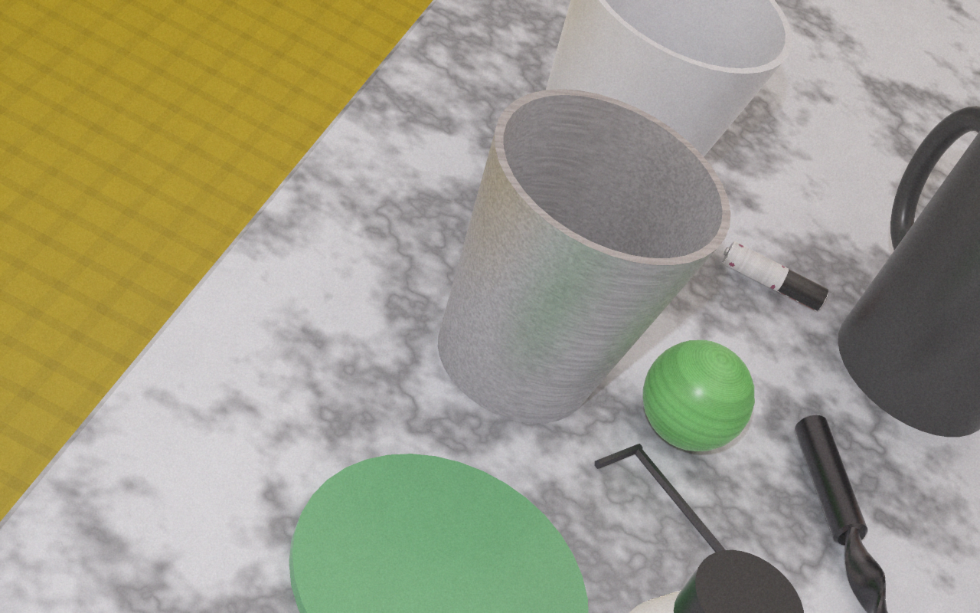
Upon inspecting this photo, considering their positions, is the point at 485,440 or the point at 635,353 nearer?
the point at 485,440

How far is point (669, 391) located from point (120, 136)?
4.615ft

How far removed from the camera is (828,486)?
599 millimetres

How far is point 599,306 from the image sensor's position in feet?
1.735

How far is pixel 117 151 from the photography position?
1.861 meters

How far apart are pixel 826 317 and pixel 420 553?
0.798ft

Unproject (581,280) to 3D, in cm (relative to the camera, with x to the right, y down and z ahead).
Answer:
(2.9, -0.8, 52.1)

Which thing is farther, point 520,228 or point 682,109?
point 682,109

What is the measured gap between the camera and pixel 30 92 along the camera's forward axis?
73.96 inches

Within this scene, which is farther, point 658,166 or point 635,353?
point 635,353

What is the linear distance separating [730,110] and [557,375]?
146mm

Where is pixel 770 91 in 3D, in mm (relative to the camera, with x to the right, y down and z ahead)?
(135, -103, 796)

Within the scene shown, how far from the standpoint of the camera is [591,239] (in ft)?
1.960

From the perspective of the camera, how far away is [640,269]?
515 millimetres

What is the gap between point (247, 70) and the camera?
2047mm

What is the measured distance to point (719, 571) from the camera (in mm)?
416

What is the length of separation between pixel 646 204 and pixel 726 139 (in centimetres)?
18.4
